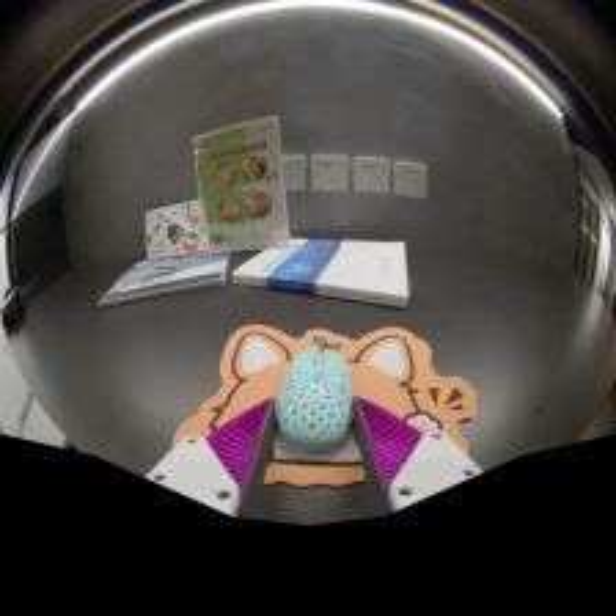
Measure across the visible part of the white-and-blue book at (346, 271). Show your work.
True size ≈ 29.6 cm
Endpoints: (243, 264), (405, 275)
Size in pixels = √((405 − 243)² + (275 − 264)²) = 162 px
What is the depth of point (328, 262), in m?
0.440
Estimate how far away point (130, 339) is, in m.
0.281
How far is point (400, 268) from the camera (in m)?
0.410
